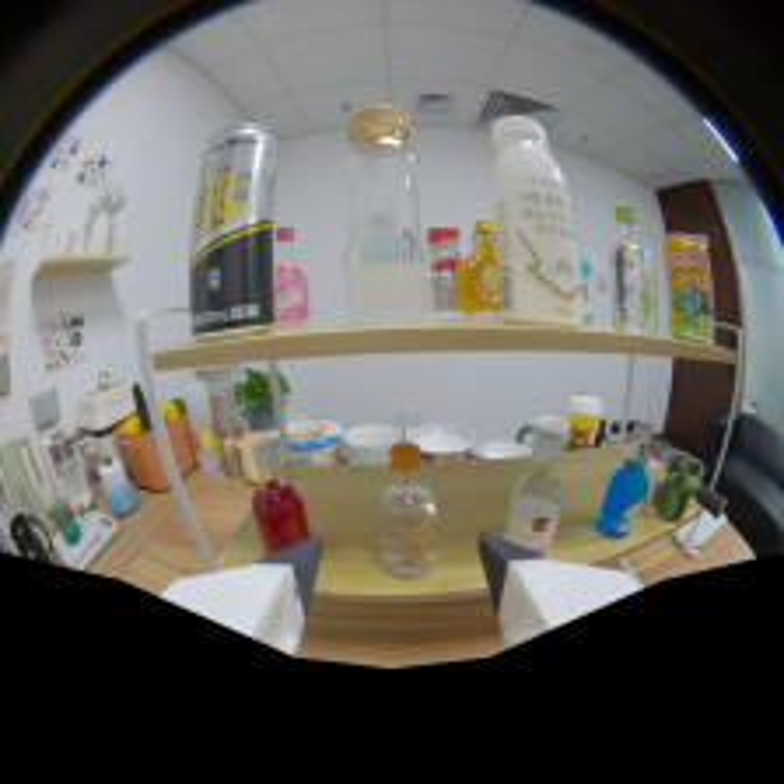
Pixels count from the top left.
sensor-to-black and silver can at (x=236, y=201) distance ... 5 inches
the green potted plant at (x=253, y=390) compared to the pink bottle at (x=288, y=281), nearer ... the pink bottle
